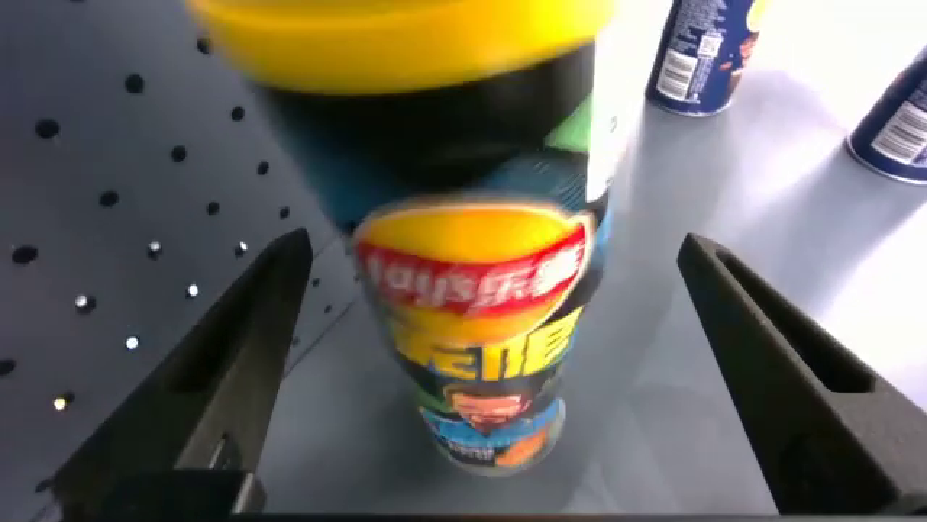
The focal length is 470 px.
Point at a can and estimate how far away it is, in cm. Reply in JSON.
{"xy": [713, 28], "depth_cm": 30.5}
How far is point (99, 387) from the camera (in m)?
0.169
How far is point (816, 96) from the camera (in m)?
0.381
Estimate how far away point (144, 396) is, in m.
0.075
